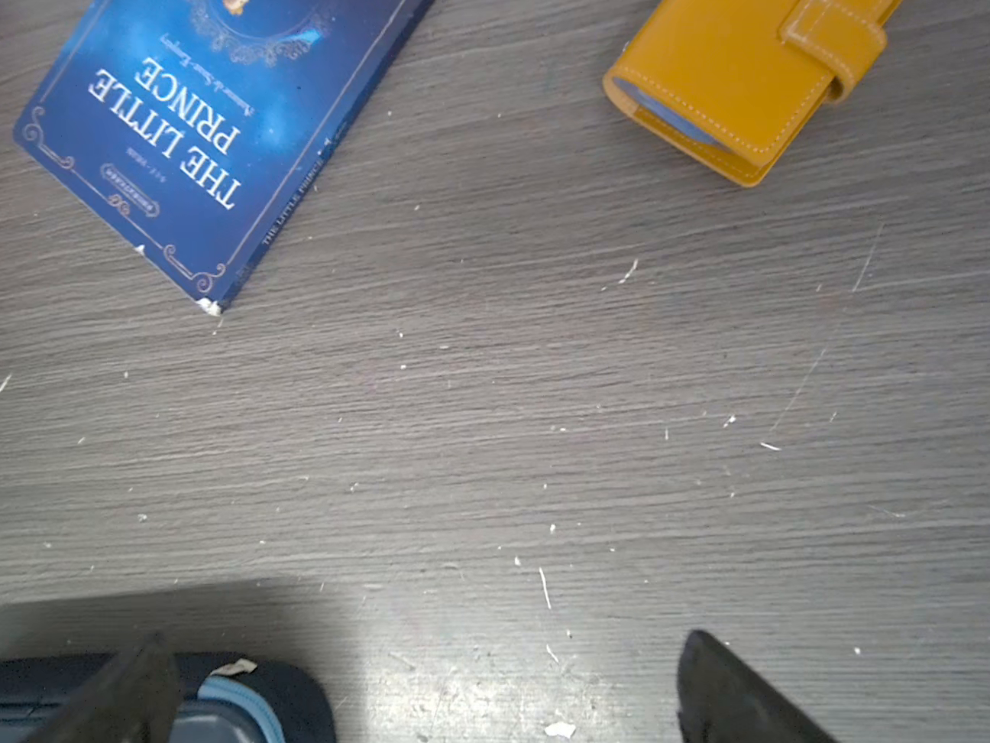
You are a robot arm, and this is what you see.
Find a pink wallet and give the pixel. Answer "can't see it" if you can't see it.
can't see it
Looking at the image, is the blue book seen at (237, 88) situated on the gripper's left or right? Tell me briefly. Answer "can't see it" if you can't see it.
left
